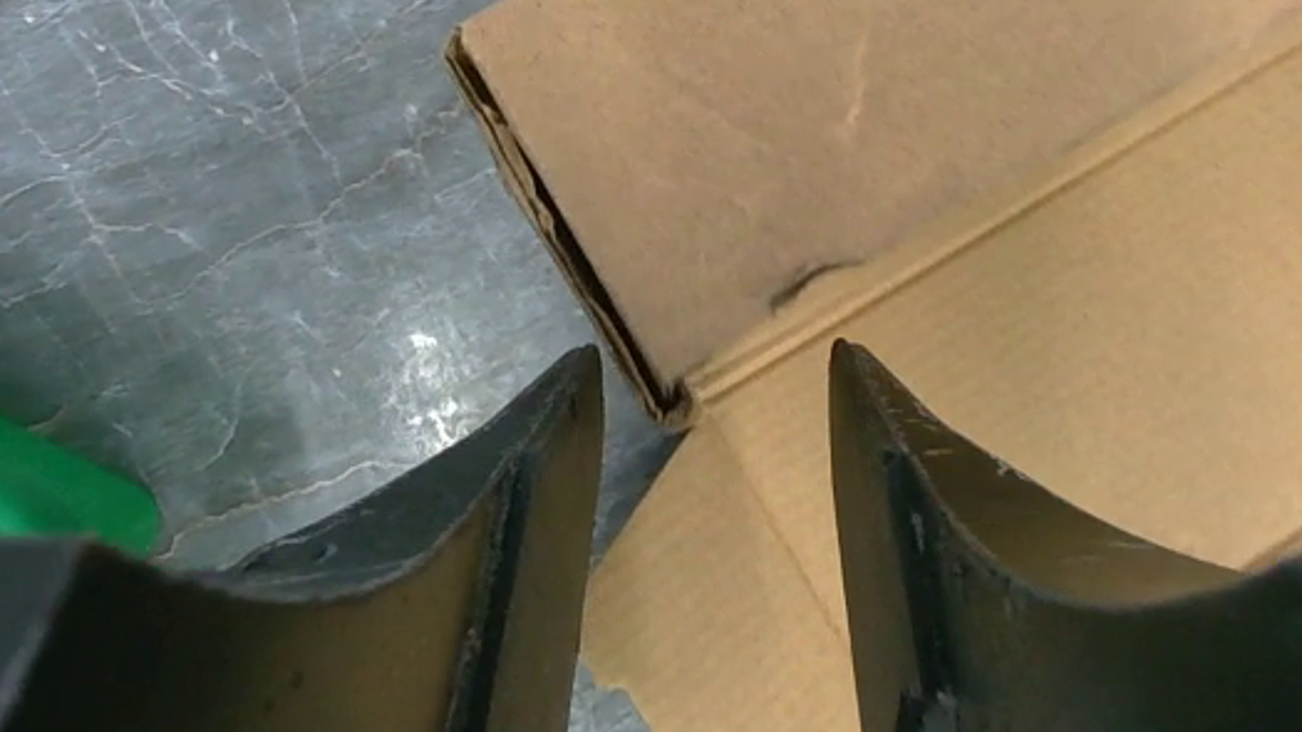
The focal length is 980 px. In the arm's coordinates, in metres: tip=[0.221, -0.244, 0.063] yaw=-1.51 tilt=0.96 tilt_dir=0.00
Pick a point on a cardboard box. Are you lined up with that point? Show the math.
Cardboard box: pixel (1005, 88)
Going straight down, the gripper lands at: (711, 377)
Gap right in the picture ~ 0.029 m
Gap up in the picture ~ 0.033 m
Picture right, in the arm's axes = (cos(yaw), sin(yaw)) = (cos(-1.51), sin(-1.51)) = (0.061, -0.998)
Picture up, in the arm's axes = (-sin(yaw), cos(yaw)) = (0.998, 0.061)
Move = gap right * picture right + gap up * picture up = 0.029 * (0.061, -0.998) + 0.033 * (0.998, 0.061) = (0.035, -0.027) m
Target = tip + move = (0.221, -0.244) + (0.035, -0.027) = (0.256, -0.271) m
Distance to move = sqrt(0.035**2 + (-0.027)**2) = 0.044 m
Lined up (within 0.02 m)? 0.044 >= 0.02, so no
